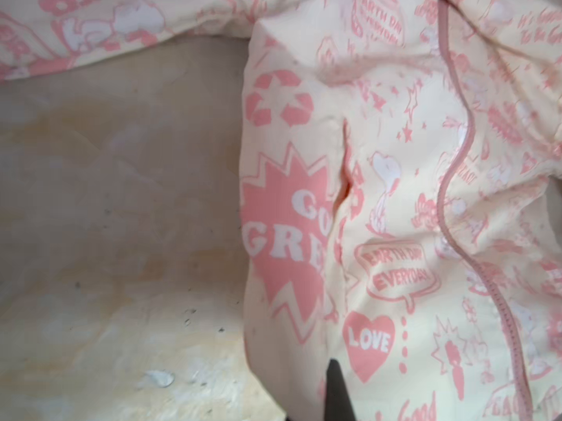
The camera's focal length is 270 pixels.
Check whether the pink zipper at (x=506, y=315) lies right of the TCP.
yes
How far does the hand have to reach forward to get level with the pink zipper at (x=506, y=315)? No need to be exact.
4 in
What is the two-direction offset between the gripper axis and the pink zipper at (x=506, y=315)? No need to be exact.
6 in to the right, then 3 in down
